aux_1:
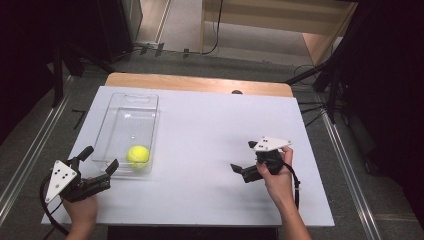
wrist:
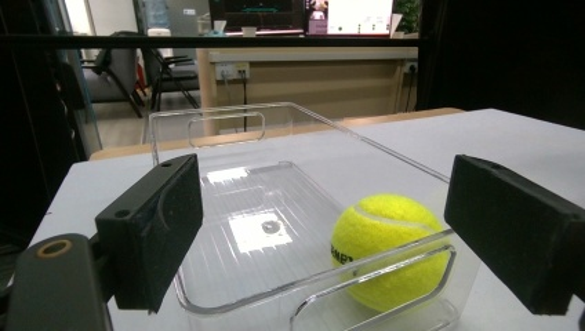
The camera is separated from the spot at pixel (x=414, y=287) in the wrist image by 0.163 m.
